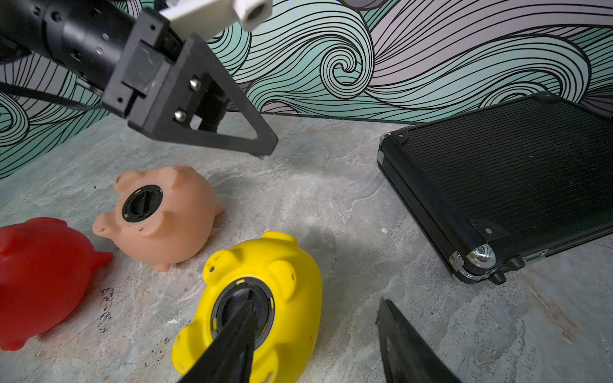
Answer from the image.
Do you know how far the fingertips are from the yellow piggy bank @ (267,272) in centimetres? Round it. Answer in JSON.
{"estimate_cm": 8}

Do you know how far the fingertips are from the peach piggy bank @ (158,224) in centimetres? Round it. Answer in JSON.
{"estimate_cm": 20}

